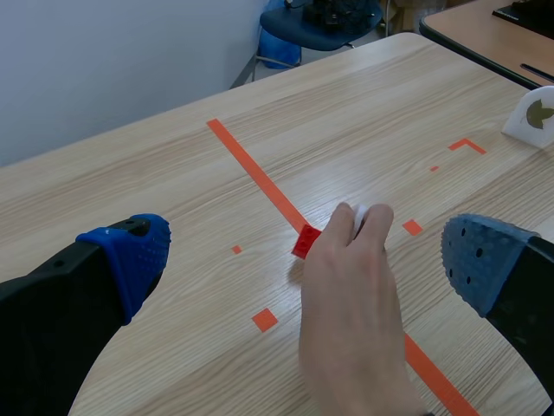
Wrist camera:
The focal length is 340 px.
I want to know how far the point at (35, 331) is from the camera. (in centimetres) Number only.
6.5
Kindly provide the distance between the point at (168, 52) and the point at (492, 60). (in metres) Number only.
0.969
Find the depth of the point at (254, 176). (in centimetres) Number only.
47.1
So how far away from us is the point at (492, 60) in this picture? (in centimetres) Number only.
68.1
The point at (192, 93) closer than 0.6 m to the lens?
Nope
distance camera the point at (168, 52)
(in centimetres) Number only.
115.2
